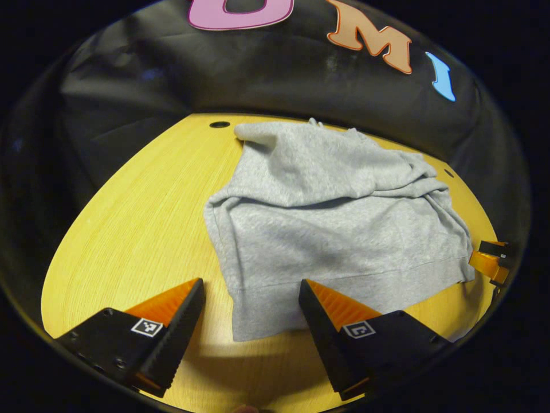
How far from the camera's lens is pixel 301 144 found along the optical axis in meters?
0.213

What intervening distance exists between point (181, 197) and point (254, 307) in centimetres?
17.9

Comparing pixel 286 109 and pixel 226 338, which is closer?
pixel 226 338

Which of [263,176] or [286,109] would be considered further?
[286,109]

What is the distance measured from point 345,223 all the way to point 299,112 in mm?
441

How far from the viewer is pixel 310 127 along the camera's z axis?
22.8 cm

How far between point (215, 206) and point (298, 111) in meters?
0.449

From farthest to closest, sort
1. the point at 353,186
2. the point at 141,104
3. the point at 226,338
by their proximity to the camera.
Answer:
the point at 141,104 → the point at 353,186 → the point at 226,338

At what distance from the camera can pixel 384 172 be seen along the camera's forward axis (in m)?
0.274

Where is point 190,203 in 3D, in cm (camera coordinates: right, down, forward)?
(-10.8, -0.5, 21.6)

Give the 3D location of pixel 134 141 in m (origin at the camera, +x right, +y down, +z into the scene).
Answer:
(-0.451, -0.247, 0.437)

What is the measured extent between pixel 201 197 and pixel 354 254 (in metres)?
0.201

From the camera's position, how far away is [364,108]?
45.2cm

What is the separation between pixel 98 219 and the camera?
6.67 inches

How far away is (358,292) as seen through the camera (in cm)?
14.3

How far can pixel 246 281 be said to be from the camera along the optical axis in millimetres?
150

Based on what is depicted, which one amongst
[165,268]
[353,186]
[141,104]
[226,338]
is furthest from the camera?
[141,104]

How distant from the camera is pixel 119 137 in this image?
39.2cm

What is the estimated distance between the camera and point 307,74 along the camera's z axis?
36.9cm

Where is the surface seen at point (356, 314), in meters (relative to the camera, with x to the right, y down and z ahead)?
(0.052, 0.073, 0.086)

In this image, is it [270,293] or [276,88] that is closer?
[270,293]

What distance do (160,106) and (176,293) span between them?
58.8 cm

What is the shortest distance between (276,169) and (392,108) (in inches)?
21.73
